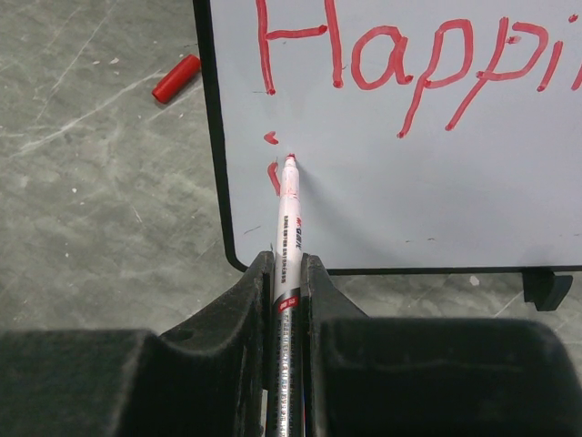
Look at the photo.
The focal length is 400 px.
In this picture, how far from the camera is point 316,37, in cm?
Around 14.8 cm.
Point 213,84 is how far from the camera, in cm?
Around 16.1 cm.
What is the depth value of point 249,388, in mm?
Around 88 mm.
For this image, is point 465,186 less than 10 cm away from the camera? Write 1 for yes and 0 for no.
0
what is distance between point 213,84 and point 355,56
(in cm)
Around 5.8 cm.
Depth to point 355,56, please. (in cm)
Around 15.3 cm.
